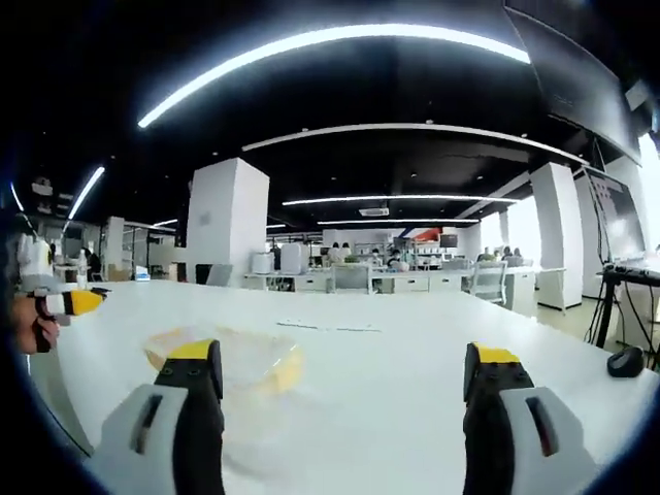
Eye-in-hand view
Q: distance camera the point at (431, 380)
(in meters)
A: The depth is 0.267 meters.
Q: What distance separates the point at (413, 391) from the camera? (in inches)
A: That's 9.6 inches.
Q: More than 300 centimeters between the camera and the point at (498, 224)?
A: Yep.
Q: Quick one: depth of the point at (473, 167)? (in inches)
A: 135.7 inches or so.
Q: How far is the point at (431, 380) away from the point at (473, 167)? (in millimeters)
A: The distance is about 4409 millimeters.
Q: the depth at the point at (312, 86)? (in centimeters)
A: Roughly 193.5 centimeters.
